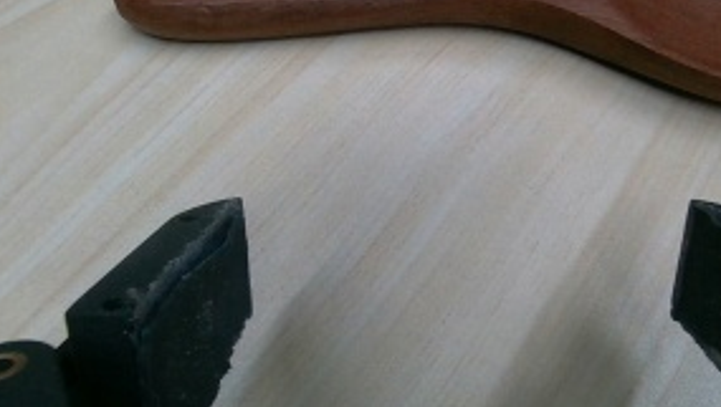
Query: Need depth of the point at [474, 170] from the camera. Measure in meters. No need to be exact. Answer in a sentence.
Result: From where the picture was taken, the point at [474, 170] is about 0.13 meters away.
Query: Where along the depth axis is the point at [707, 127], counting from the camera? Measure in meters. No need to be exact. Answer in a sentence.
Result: The distance from the camera to the point at [707, 127] is 0.13 meters.
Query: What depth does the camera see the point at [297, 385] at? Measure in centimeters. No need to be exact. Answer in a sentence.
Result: The point at [297, 385] lies at roughly 11 centimeters from the camera.
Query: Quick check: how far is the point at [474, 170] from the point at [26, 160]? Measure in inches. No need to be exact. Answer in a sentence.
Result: From the point at [474, 170] to the point at [26, 160] it is 4 inches.
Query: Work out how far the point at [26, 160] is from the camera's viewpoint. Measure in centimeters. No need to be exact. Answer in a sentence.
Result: Measured from the camera, the point at [26, 160] is 14 centimeters away.
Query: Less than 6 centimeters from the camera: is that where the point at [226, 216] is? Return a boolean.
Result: false
